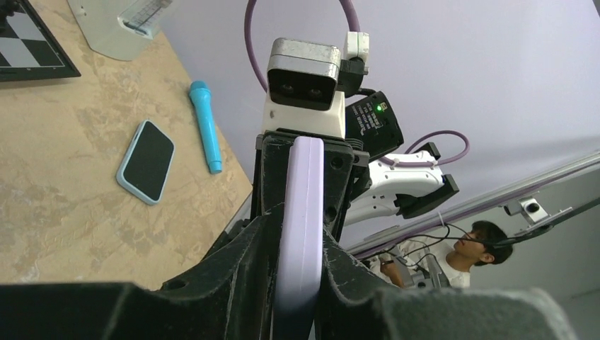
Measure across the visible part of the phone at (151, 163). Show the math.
Physical size ≈ 7.7 cm
Opposite edges: (127, 152), (168, 171)
Size in pixels = √((168 − 127)² + (171 − 152)²) = 45 px
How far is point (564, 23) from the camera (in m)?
0.683
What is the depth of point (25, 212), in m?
0.312
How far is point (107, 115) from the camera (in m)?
0.469
